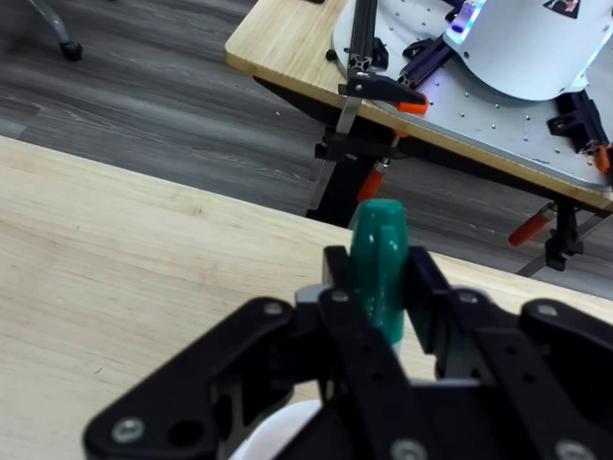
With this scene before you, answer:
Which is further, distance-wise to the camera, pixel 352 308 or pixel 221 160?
pixel 221 160

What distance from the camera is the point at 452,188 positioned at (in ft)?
5.25

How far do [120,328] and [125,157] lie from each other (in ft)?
4.12

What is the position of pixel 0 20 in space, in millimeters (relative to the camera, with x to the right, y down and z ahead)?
(-1079, -737, 1622)

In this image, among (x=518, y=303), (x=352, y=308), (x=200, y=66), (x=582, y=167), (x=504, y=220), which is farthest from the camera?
(x=200, y=66)

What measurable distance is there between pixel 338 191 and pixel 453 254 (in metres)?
0.88

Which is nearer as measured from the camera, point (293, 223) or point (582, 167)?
point (293, 223)

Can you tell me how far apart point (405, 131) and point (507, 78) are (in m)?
0.13

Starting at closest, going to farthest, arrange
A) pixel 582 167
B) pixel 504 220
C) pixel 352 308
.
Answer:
pixel 352 308
pixel 582 167
pixel 504 220

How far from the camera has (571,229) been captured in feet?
1.94

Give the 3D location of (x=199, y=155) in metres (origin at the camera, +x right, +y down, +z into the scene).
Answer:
(-0.340, -0.236, 1.475)

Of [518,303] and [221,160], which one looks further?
[221,160]

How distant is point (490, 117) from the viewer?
582mm

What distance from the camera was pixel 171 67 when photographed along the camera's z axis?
1.66 metres

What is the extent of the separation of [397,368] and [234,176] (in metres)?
1.40

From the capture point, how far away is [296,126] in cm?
161.3

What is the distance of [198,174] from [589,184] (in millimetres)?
1109

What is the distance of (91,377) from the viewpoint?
0.27 meters

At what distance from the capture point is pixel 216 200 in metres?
0.34

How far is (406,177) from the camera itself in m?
1.59

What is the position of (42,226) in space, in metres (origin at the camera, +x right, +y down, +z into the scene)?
(-0.177, -0.002, 0.308)

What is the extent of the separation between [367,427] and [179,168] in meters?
1.44

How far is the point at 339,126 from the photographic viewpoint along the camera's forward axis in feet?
1.95
